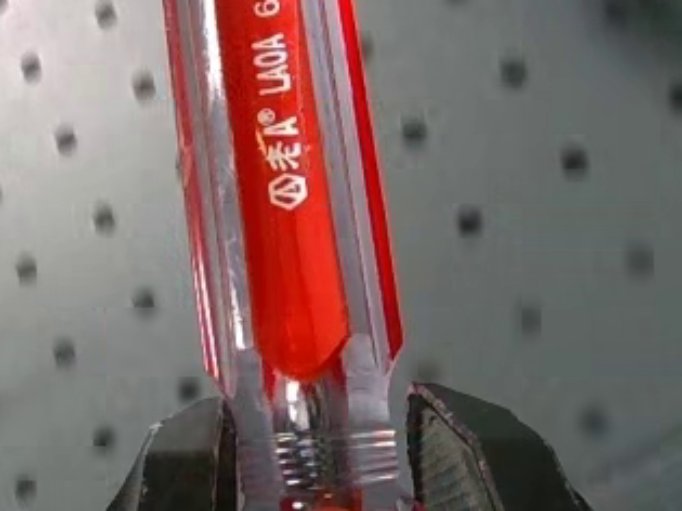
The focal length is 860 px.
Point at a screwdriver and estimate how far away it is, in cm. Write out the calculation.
Location: (299, 325)
Edges: (206, 366), (402, 341)
Apparent size = sqrt((402 - 206)^2 + (366 - 341)^2) = 198 px
Real size: about 2.4 cm
Depth = focal length * real size / apparent size = 860 * 2.4 / 198 = 10.4 cm
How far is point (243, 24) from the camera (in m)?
0.106
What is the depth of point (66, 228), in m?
0.236
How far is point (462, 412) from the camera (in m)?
0.089
